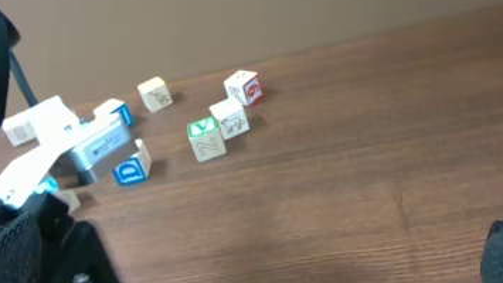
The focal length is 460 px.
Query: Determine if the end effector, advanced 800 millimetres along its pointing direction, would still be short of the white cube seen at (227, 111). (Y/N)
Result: N
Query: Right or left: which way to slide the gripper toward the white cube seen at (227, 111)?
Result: Left
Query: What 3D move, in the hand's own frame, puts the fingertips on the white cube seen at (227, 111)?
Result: 38 millimetres to the left, 162 millimetres down, 346 millimetres forward
